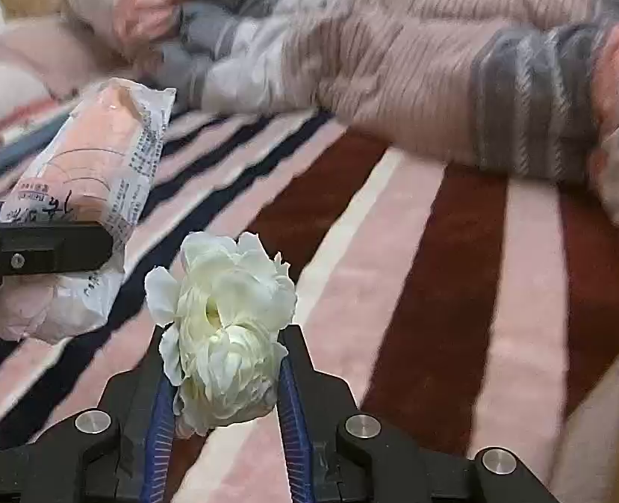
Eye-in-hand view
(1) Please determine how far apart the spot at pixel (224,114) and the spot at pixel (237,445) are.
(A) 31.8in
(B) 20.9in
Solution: B
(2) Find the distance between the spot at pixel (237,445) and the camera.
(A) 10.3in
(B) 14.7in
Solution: A
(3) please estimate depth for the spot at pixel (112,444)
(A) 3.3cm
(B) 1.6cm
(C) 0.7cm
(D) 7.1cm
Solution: D
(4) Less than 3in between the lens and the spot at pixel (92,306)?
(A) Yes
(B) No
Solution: B
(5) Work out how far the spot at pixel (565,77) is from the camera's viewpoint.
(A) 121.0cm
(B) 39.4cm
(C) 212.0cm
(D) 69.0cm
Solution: B
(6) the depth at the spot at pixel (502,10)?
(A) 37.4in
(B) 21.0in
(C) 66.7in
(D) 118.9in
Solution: B
